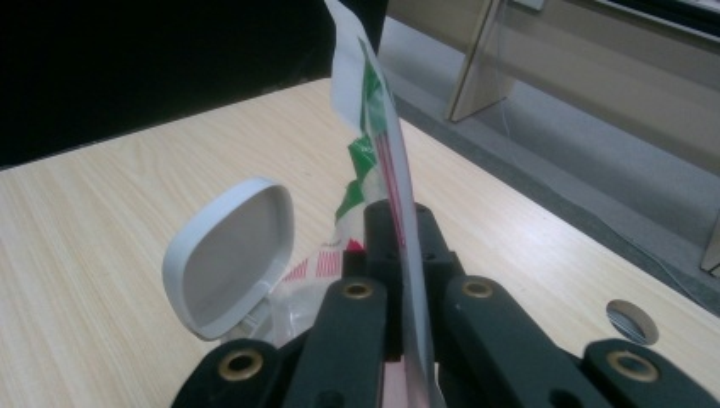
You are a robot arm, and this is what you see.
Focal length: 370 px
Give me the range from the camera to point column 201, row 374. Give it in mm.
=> Roughly 53 millimeters from the viewpoint.
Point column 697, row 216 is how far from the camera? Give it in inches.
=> I'd say 63.1 inches.
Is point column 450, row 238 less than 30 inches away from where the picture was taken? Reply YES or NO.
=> YES
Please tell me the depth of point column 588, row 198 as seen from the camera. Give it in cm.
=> It's roughly 158.5 centimeters from the lens.
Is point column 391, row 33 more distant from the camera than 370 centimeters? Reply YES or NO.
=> NO
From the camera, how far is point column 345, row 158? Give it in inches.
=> 18.8 inches, roughly.
